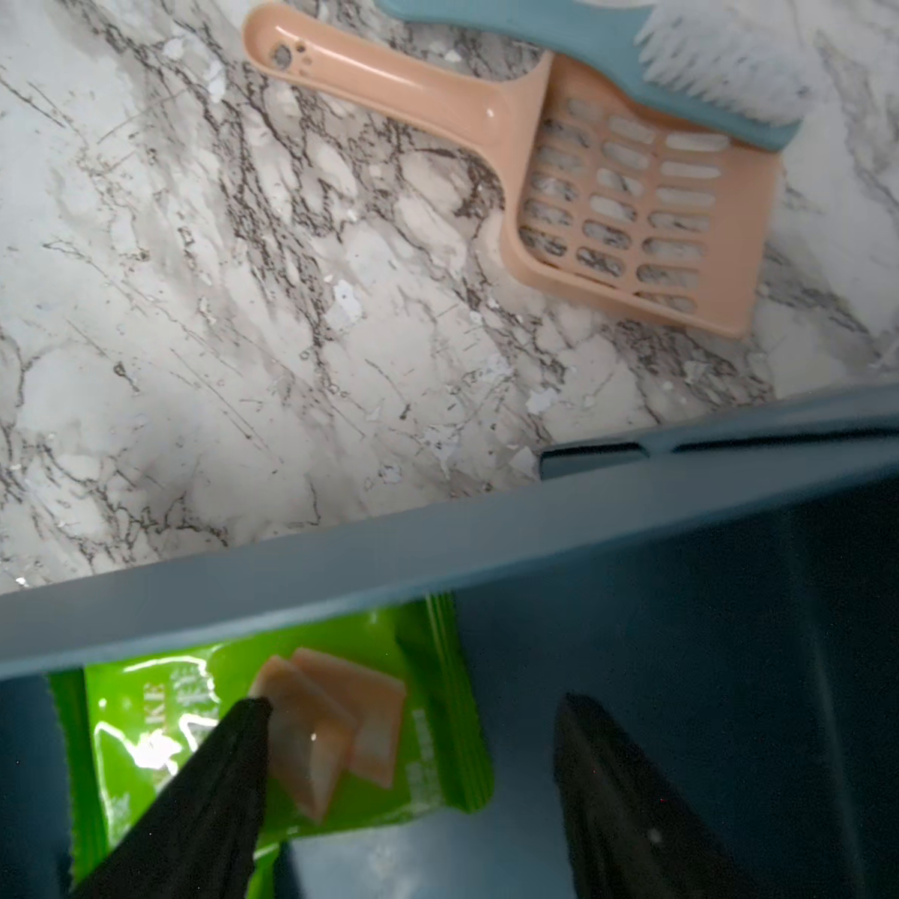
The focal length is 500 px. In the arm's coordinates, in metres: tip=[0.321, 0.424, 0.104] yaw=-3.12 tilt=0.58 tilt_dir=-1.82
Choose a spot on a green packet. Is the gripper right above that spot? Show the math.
Green packet: at (141, 709)
Spot straight below the gripper: (404, 730)
Error right in the picture ≈ -0.050 m
Error up in the picture ≈ 0.004 m
Picture right, in the arm's axes = (cos(yaw), sin(yaw)) = (cos(-3.12), sin(-3.12)) = (-1.000, -0.022)
Picture up, in the arm's axes = (-sin(yaw), cos(yaw)) = (0.022, -1.000)
Move = error right × picture right + error up × picture up = -0.050 × (-1.000, -0.022) + 0.004 × (0.022, -1.000) = (0.050, -0.003) m
Goal = tip + move = (0.321, 0.424) + (0.050, -0.003) = (0.371, 0.421) m
Distance to move = √(0.050² + (-0.003)²) = 0.050 m
Lined up (within 0.02 m)? 0.050 ≥ 0.02, so no
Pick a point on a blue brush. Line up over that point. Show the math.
Blue brush: at (680, 58)
Spot straight below the gripper: (404, 730)
Error right in the picture ≈ 0.101 m
Error up in the picture ≈ 0.180 m
Picture right, in the arm's axes = (cos(yaw), sin(yaw)) = (cos(-3.12), sin(-3.12)) = (-1.000, -0.022)
Picture up, in the arm's axes = (-sin(yaw), cos(yaw)) = (0.022, -1.000)
Move = error right × picture right + error up × picture up = 0.101 × (-1.000, -0.022) + 0.180 × (0.022, -1.000) = (-0.097, -0.182) m
Goal = tip + move = (0.321, 0.424) + (-0.097, -0.182) = (0.224, 0.242) m
Distance to move = √((-0.097)² + (-0.182)²) = 0.206 m
Lined up to begin with (within 0.02 m)? 0.206 ≥ 0.02, so no
